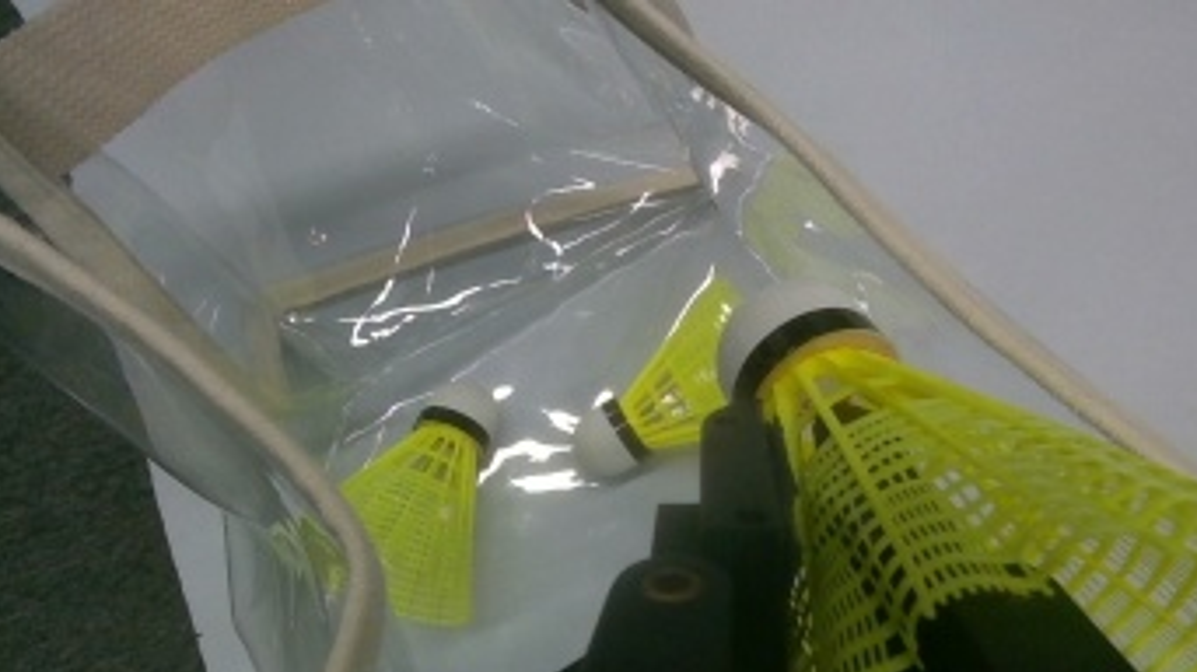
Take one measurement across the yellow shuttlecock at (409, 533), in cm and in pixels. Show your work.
True size ≈ 6.8 cm
Edge pixels: (399, 613), (425, 411)
Size in pixels = √((425 − 399)² + (613 − 411)²) = 204 px
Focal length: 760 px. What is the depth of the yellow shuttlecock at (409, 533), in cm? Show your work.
Distance from the camera = focal length × true size / size in pixels = 760 × 6.8 / 204 = 25.3 cm
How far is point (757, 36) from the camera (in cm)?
36.0
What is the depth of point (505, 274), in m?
0.306
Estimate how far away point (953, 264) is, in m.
0.356
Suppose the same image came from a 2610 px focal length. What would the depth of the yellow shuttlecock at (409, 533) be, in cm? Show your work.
Distance from the camera = focal length × true size / size in pixels = 2610 × 6.8 / 204 = 87.0 cm
